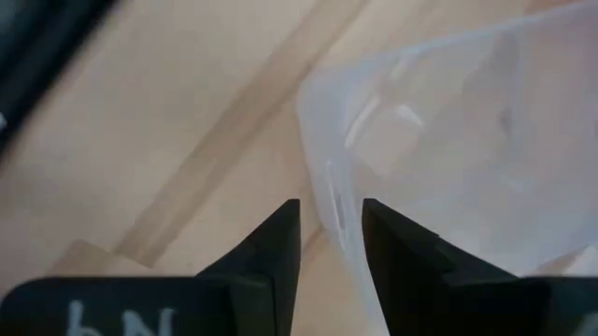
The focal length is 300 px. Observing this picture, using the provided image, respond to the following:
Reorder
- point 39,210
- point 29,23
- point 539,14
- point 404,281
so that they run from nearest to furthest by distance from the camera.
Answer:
point 404,281, point 29,23, point 39,210, point 539,14

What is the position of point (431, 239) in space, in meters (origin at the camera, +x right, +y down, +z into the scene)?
(0.033, 0.017, 0.074)

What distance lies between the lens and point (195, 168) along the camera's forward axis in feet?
0.590

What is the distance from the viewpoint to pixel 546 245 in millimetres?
320

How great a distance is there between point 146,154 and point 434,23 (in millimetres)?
199

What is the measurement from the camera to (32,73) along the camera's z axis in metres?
0.136

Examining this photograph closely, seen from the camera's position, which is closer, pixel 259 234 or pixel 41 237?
pixel 259 234

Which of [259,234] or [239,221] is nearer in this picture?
[259,234]

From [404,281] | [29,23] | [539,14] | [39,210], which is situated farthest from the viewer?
[539,14]

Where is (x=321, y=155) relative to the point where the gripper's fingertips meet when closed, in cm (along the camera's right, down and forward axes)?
(0.6, -2.8, 9.5)

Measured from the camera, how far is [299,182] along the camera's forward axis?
20.5 cm

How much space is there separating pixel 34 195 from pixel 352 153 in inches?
7.29

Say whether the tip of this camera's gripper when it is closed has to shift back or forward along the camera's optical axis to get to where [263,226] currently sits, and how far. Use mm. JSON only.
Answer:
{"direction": "back", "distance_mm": 26}

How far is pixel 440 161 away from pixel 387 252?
18.9 centimetres

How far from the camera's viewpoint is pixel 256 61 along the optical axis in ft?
0.566

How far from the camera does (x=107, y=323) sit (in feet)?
0.117

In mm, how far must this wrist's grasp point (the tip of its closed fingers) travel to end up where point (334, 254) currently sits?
134

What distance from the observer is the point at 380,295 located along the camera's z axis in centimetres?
8.0

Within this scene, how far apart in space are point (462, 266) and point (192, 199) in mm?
156

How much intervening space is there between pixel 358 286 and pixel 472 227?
120mm

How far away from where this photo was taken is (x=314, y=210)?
216mm

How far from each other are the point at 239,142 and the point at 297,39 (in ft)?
0.227

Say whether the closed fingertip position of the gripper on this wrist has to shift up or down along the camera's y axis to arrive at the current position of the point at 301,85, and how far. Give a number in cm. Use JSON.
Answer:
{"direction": "up", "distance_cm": 7.0}

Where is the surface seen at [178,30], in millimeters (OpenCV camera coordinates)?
(-61, -72, 156)

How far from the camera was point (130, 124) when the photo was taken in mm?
161

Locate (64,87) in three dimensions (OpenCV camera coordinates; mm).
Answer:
(-114, -40, 147)

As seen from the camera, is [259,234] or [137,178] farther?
[137,178]
